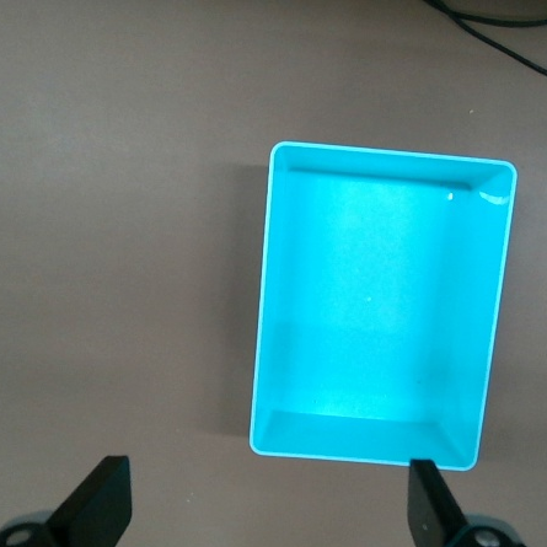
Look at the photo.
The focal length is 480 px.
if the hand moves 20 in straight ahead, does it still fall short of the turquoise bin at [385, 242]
No

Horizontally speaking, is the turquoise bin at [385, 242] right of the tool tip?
Yes

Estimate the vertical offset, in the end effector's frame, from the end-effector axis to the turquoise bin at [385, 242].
3.0 in up

